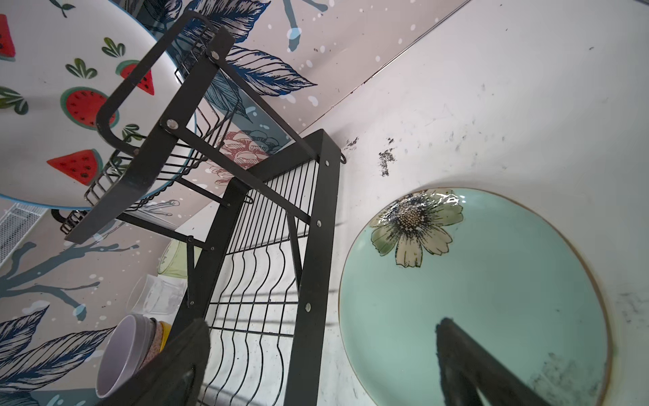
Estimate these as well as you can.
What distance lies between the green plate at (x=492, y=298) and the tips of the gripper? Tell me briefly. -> 17.9 cm, roughly.
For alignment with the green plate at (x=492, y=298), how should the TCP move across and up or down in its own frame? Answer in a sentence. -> Move 14.6 cm to the right and 7.0 cm down.
